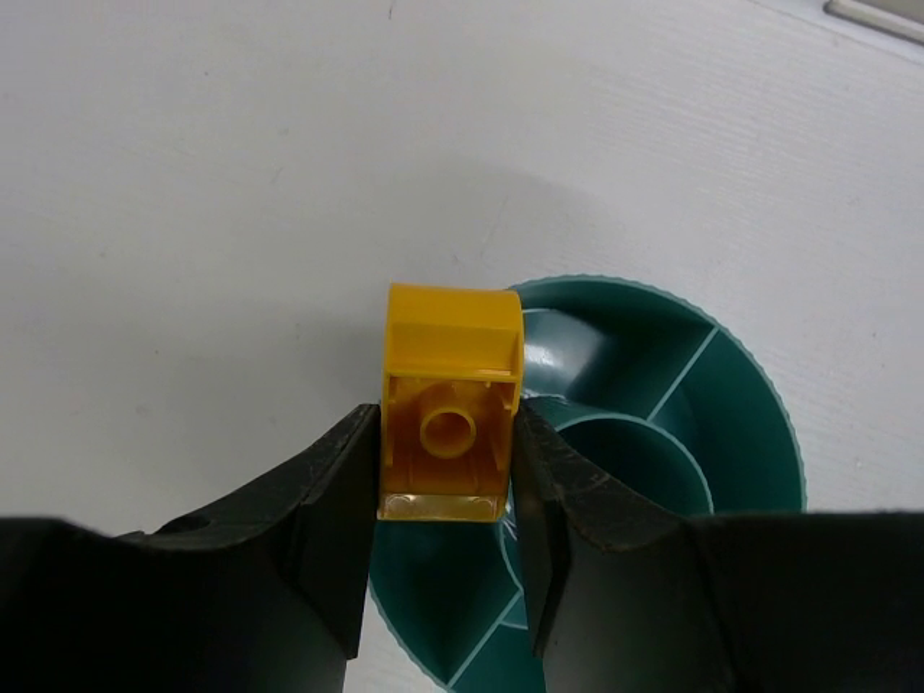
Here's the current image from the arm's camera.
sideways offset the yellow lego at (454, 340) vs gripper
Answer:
right 3 millimeters
